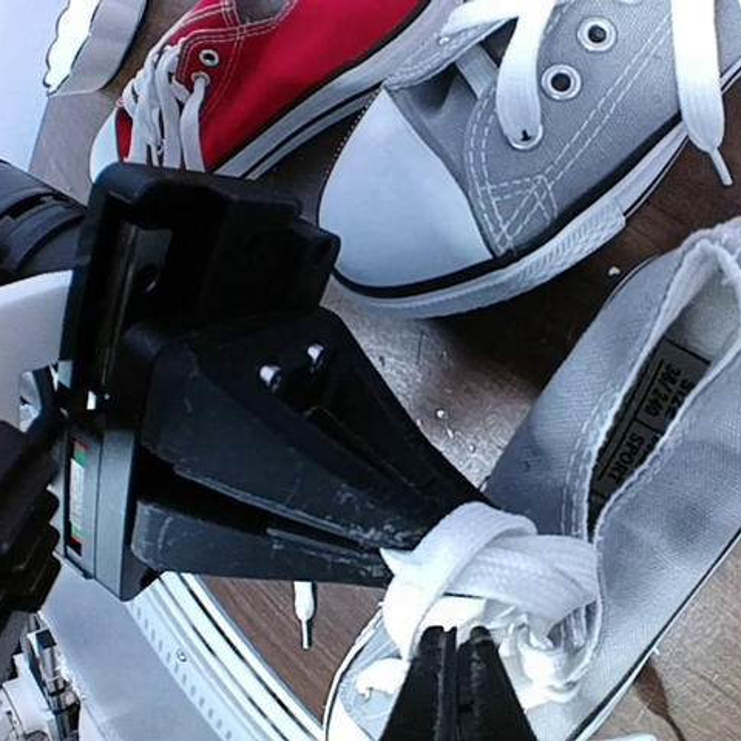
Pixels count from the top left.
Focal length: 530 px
[request] Is the straight-line separation between the red shoe and the gripper's fingertips at most 50 centimetres? Return a boolean.
[reply] true
[request] Is the grey sneaker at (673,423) to the right or left of the gripper in the image?
[reply] right
[request] Should the gripper go up or down in the frame to retreat from the grey sneaker?
[reply] down
[request] Does sliding the grey sneaker across to the red shoe bring it closer to the camera or take it farther from the camera?
[reply] farther
